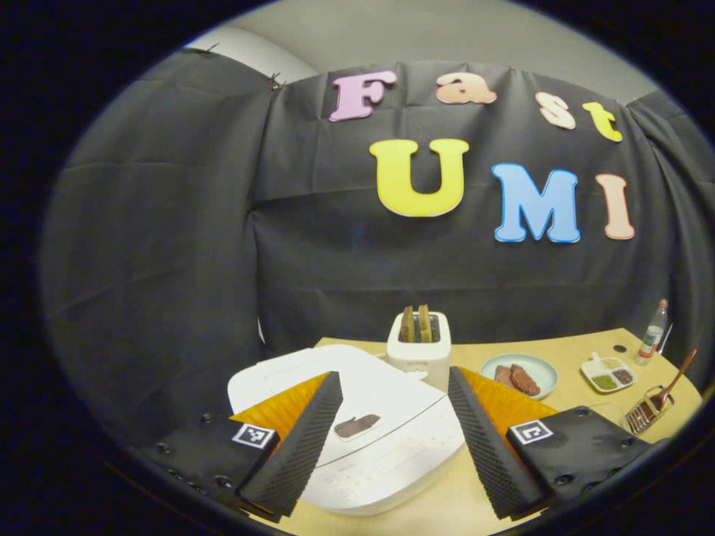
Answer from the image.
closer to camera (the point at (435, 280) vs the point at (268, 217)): The point at (435, 280).
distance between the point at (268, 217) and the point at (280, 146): 23.1 centimetres.
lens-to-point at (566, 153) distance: 33.6 centimetres.
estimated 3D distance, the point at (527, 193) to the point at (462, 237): 19.1 centimetres.
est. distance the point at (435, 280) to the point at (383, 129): 40.4 centimetres.
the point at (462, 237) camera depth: 46.0 centimetres.
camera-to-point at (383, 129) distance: 45.2 centimetres.
